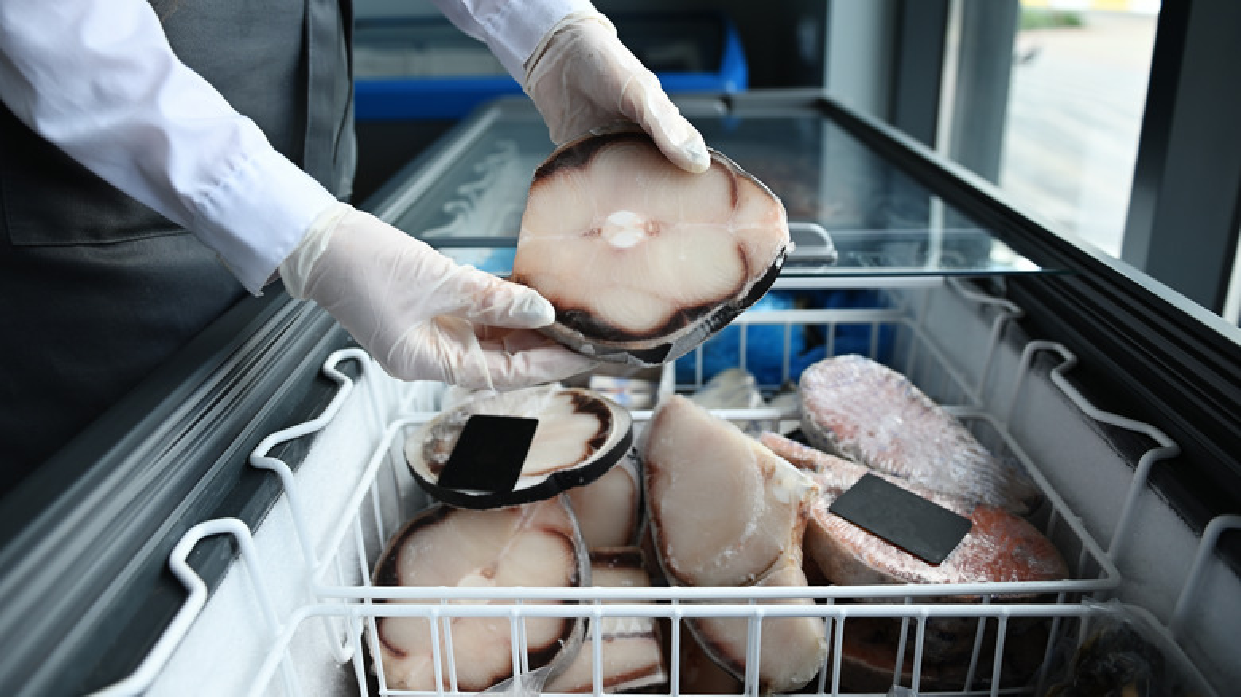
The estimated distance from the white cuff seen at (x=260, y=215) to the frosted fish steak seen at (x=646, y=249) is 0.226 meters.
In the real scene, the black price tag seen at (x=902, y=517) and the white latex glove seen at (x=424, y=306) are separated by 0.323 meters, point to point.
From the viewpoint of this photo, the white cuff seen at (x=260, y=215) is 0.597 meters away.
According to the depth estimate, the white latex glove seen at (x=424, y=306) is 0.623 meters from the camera.
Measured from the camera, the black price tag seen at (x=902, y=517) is 0.668 meters away.
